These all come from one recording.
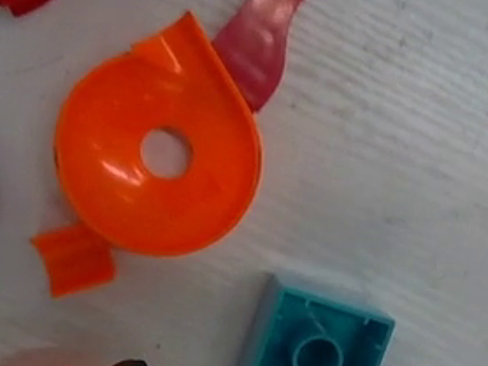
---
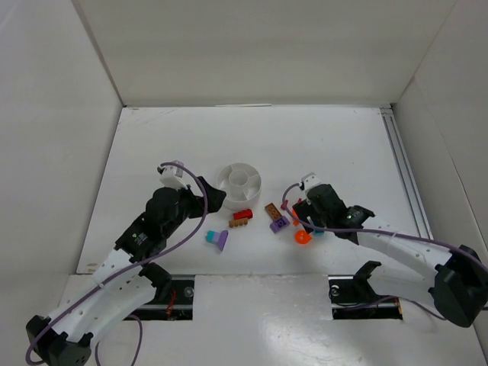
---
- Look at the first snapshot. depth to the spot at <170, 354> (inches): 7.5
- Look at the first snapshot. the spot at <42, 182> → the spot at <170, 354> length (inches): 2.2
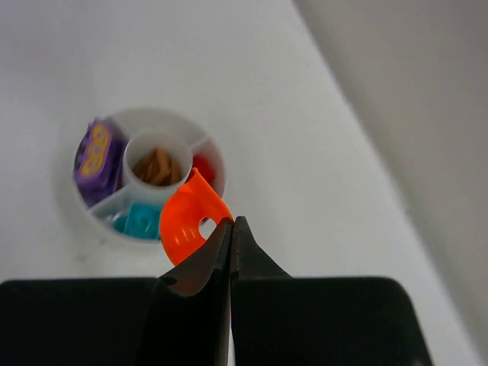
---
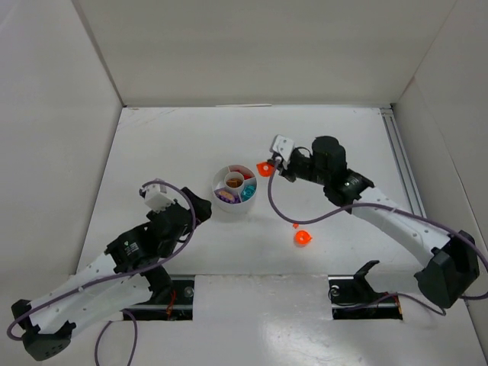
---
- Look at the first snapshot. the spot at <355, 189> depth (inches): 7.5
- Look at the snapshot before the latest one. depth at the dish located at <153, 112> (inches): 12.6
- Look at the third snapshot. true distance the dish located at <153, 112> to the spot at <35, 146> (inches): 6.0
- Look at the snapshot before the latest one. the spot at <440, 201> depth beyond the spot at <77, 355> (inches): 19.7
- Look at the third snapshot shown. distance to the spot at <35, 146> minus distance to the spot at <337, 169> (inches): -6.7
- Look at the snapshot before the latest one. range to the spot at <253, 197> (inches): 17.0
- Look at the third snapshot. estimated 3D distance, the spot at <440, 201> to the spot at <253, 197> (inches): 13.7
